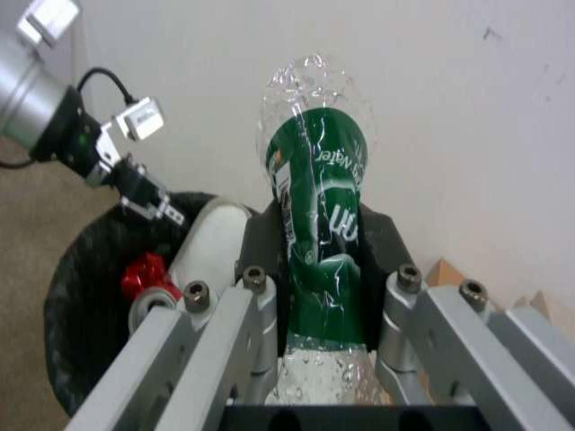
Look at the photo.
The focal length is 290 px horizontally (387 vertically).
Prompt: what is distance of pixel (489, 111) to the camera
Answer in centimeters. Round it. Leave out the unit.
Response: 43

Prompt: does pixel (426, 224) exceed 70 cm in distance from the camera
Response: no

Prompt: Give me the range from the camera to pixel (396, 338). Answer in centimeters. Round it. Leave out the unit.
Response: 8

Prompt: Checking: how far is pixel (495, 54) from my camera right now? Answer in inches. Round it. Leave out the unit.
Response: 16

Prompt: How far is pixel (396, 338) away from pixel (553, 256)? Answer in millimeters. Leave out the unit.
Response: 505

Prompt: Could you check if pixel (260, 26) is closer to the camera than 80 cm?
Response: yes

